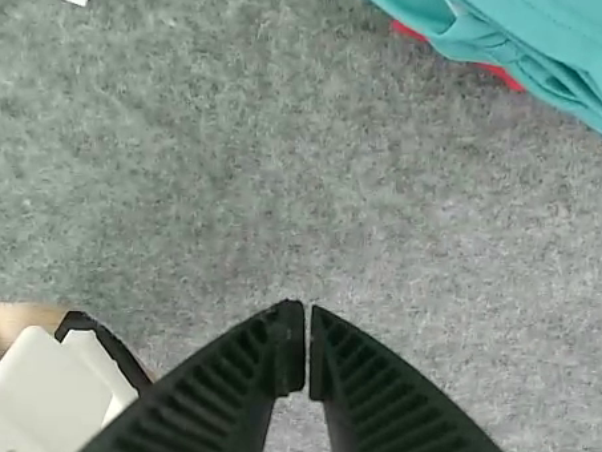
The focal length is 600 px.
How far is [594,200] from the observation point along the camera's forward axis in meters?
0.237

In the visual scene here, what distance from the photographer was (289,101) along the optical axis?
0.219 m

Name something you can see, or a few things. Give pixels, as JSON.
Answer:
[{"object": "red shirt", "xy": [504, 75]}]

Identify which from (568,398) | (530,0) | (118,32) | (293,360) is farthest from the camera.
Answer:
(568,398)

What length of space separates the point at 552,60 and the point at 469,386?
0.154 m

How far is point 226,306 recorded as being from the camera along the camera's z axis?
0.817 ft

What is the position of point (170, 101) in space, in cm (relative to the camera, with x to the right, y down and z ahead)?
(-4.6, -4.4, 21.8)

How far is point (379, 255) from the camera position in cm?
24.3

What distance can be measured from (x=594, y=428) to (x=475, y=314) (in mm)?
93

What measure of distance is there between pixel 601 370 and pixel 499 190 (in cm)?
10.6

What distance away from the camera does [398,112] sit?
22.2 centimetres

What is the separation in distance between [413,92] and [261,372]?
14.1 cm

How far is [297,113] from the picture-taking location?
0.725 feet

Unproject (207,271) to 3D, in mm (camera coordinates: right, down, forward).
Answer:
(-37, 18, 243)

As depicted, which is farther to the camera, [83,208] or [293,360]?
[83,208]

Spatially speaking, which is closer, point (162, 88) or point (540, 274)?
point (162, 88)

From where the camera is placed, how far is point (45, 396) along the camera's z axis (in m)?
0.207

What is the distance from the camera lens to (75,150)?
22.4 centimetres
